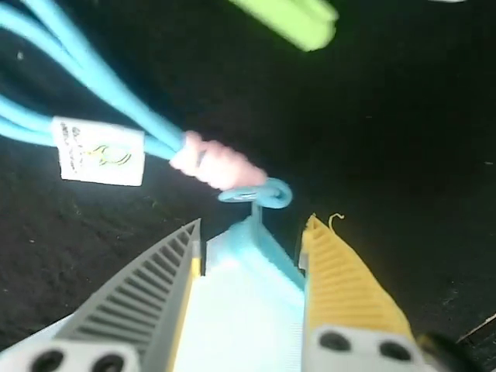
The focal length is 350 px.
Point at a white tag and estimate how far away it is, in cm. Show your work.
Location: (96, 152)
Edges: (57, 148), (144, 157)
Size in the image = sqrt((144 - 57)^2 + (157 - 148)^2) = 87 px
Real size ≈ 3.3 cm
Depth = focal length * real size / size in the image = 350 * 3.3 / 87 = 13.3 cm
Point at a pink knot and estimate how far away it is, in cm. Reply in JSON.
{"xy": [213, 167], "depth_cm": 14.7}
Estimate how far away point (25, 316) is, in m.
0.187
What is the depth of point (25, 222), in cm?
16.0
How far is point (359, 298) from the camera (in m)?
0.091
